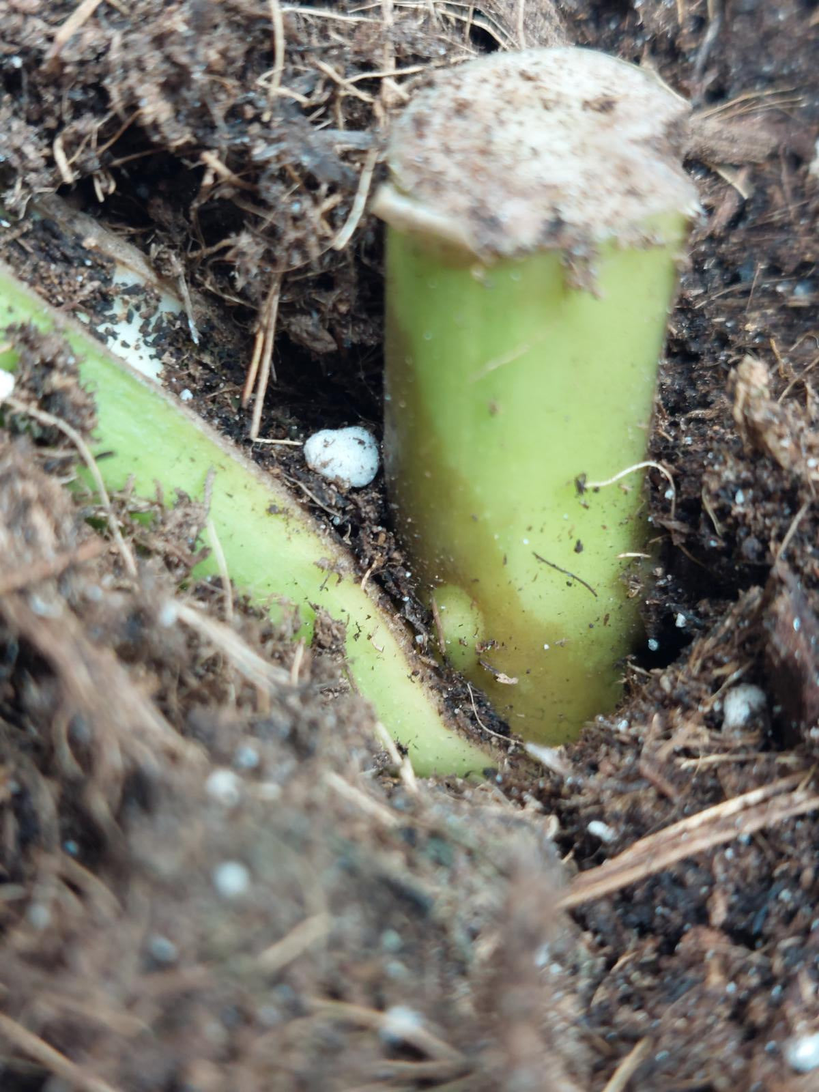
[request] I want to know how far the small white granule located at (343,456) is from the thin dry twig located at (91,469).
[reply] Somewhere around 2.2 cm.
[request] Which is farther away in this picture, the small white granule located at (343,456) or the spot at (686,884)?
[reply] The small white granule located at (343,456) is further away.
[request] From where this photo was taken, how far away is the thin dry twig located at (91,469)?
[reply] The camera is 6.9 cm from the thin dry twig located at (91,469).
